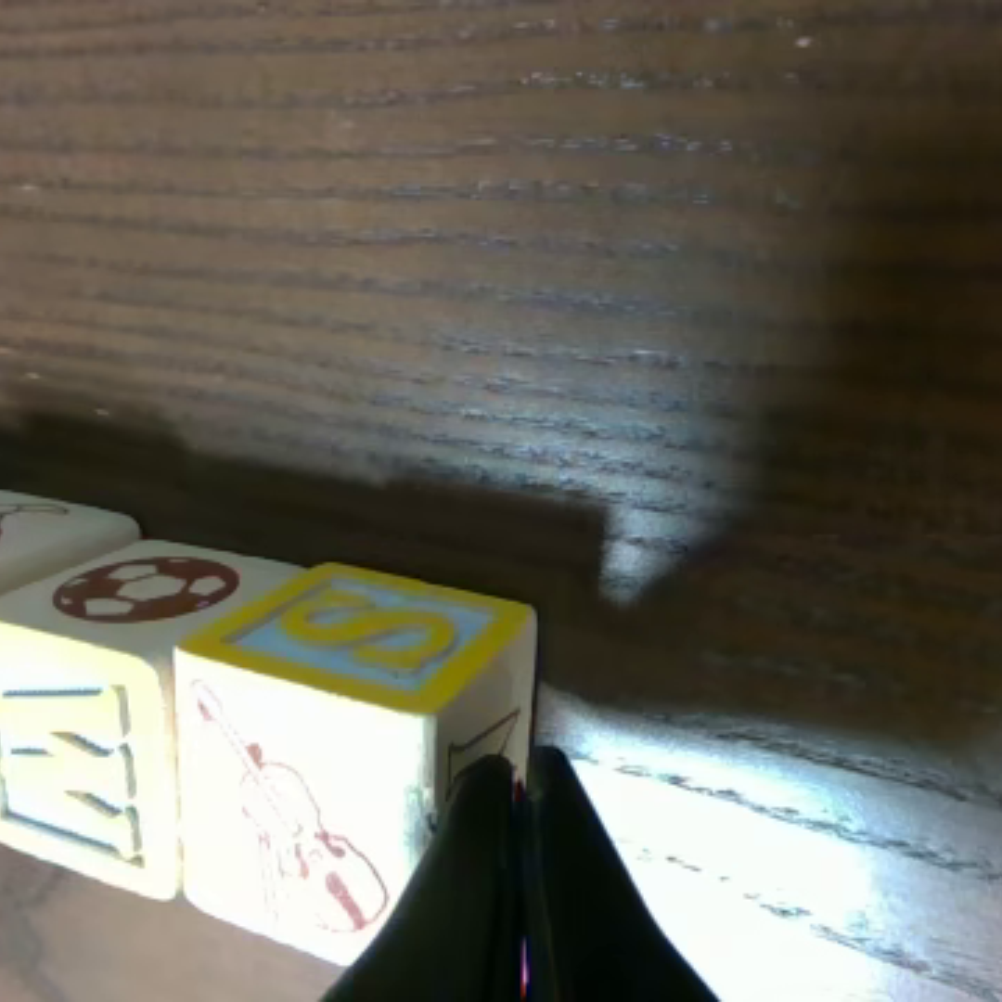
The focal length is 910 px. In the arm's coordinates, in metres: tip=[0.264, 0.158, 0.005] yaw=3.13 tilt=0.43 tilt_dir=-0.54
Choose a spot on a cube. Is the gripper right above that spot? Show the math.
Cube: at (357, 683)
Spot straight below the gripper: (553, 752)
Error right in the image ~ -0.010 m
Error up in the image ~ 0.019 m
Image right, in the arm's axes = (cos(yaw), sin(yaw)) = (cos(3.13), sin(3.13)) = (-1.000, 0.012)
Image up, in the arm's axes = (-sin(yaw), cos(yaw)) = (-0.012, -1.000)
Move = error right * image right + error up * image up = -0.010 * (-1.000, 0.012) + 0.019 * (-0.012, -1.000) = (0.010, -0.019) m
Goal = tip + move = (0.264, 0.158) + (0.010, -0.019) = (0.274, 0.139) m
Length of the move = sqrt(0.010**2 + (-0.019)**2) = 0.021 m
Lined up (within 0.02 m)? 0.021 >= 0.02, so no
